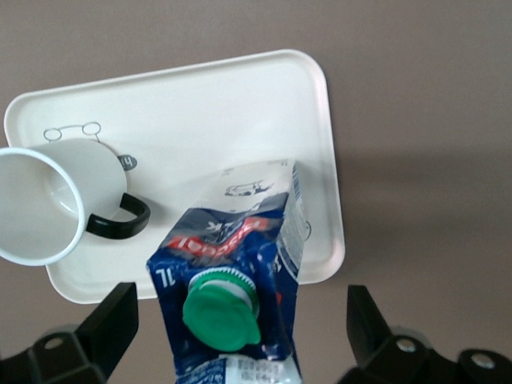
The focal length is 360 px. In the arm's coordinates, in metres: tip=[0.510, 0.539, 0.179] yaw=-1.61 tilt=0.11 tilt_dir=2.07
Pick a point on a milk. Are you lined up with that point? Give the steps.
Milk: at (235, 282)
Spot straight below the gripper: (245, 294)
Gap right in the picture ≈ -0.003 m
Gap up in the picture ≈ 0.013 m
Picture right, in the arm's axes = (cos(yaw), sin(yaw)) = (cos(-1.61), sin(-1.61)) = (-0.039, -0.999)
Picture up, in the arm's axes = (-sin(yaw), cos(yaw)) = (0.999, -0.039)
Move = gap right · picture right + gap up · picture up = -0.003 · (-0.039, -0.999) + 0.013 · (0.999, -0.039) = (0.013, 0.002) m
Goal = tip + move = (0.510, 0.539) + (0.013, 0.002) = (0.523, 0.541) m
Distance to move = √(0.013² + 0.002²) = 0.013 m
Lined up (within 0.02 m)? 0.013 < 0.02, so yes
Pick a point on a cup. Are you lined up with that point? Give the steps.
Cup: at (30, 205)
Spot straight below the gripper: (245, 294)
Gap right in the picture ≈ -0.223 m
Gap up in the picture ≈ -0.004 m
Picture right, in the arm's axes = (cos(yaw), sin(yaw)) = (cos(-1.61), sin(-1.61)) = (-0.039, -0.999)
Picture up, in the arm's axes = (-sin(yaw), cos(yaw)) = (0.999, -0.039)
Move = gap right · picture right + gap up · picture up = -0.223 · (-0.039, -0.999) + (-0.004) · (0.999, -0.039) = (0.005, 0.223) m
Goal = tip + move = (0.510, 0.539) + (0.005, 0.223) = (0.515, 0.762) m
Distance to move = √(0.005² + 0.223²) = 0.223 m
Lined up (within 0.02 m)? 0.223 ≥ 0.02, so no
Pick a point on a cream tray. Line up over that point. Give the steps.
Cream tray: at (203, 112)
Spot straight below the gripper: (245, 294)
Gap right in the picture ≈ -0.065 m
Gap up in the picture ≈ 0.079 m
Picture right, in the arm's axes = (cos(yaw), sin(yaw)) = (cos(-1.61), sin(-1.61)) = (-0.039, -0.999)
Picture up, in the arm's axes = (-sin(yaw), cos(yaw)) = (0.999, -0.039)
Move = gap right · picture right + gap up · picture up = -0.065 · (-0.039, -0.999) + 0.079 · (0.999, -0.039) = (0.081, 0.062) m
Goal = tip + move = (0.510, 0.539) + (0.081, 0.062) = (0.591, 0.601) m
Distance to move = √(0.081² + 0.062²) = 0.102 m
Lined up before the move (within 0.02 m)? 0.102 ≥ 0.02, so no
